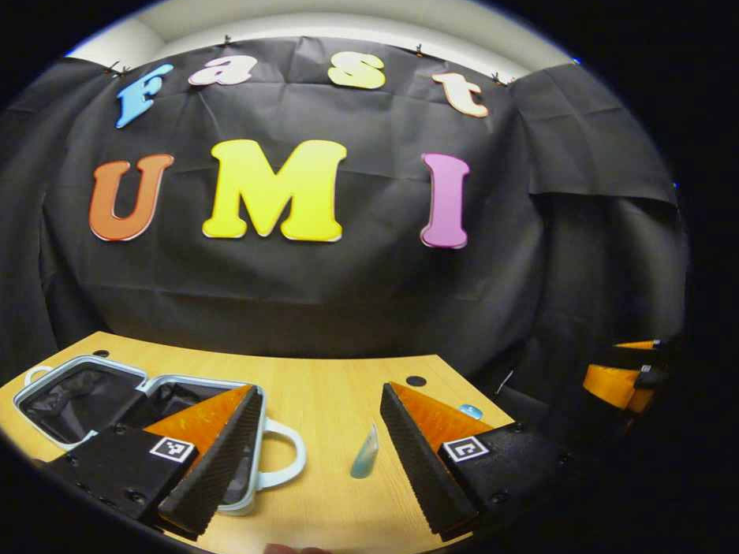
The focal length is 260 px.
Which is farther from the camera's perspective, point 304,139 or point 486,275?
point 486,275

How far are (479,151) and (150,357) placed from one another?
3.917 feet

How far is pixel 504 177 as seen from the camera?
2.342 ft

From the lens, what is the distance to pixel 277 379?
0.506 m

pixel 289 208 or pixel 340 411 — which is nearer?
pixel 340 411

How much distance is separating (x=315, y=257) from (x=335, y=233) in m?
0.082

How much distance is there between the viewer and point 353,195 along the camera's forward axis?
59.6cm

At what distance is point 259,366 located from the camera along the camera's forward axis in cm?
55.0

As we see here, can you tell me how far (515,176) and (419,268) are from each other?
1.780 ft

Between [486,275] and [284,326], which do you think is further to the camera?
[486,275]

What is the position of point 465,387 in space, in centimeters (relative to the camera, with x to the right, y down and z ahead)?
(25.3, 30.5, 54.6)

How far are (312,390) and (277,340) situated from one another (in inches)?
7.54

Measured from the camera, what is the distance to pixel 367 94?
0.575 metres

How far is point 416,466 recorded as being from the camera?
68mm

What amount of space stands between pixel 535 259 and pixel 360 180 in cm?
58.3

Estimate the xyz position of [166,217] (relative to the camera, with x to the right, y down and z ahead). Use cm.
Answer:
(-51.0, -18.2, 47.5)

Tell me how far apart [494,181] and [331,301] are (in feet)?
2.216

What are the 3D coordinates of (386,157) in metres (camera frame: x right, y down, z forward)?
(0.059, -0.362, 0.607)

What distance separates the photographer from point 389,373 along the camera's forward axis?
0.603 meters

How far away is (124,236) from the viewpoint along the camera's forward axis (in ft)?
1.431

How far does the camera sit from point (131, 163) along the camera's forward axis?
0.405 metres
